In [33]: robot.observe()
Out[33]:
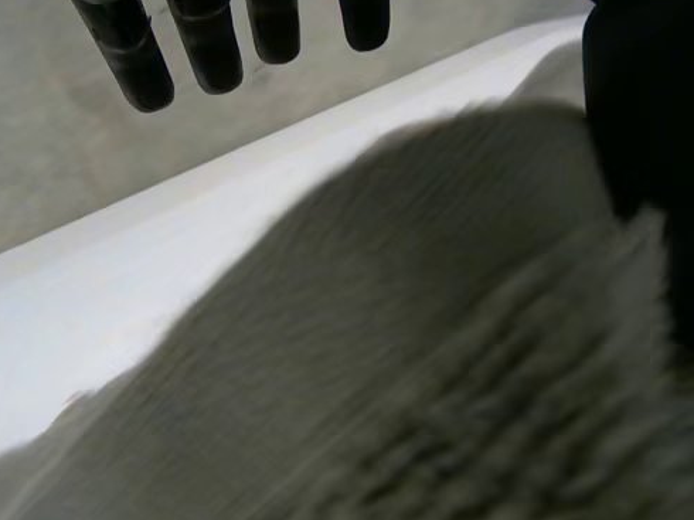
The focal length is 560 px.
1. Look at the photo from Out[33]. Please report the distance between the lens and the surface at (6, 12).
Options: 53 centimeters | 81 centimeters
53 centimeters
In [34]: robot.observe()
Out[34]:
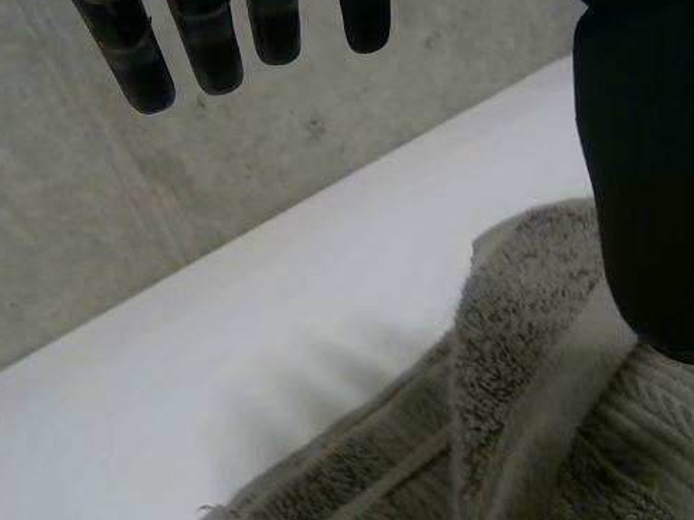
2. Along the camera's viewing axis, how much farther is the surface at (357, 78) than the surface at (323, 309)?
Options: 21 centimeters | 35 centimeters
35 centimeters
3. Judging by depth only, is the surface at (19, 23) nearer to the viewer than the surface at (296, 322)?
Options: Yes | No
No
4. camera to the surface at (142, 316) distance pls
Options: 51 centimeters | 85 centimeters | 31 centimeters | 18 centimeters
51 centimeters
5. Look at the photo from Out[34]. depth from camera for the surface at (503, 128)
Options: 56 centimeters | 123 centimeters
56 centimeters
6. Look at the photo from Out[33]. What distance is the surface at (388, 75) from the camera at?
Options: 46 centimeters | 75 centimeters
75 centimeters
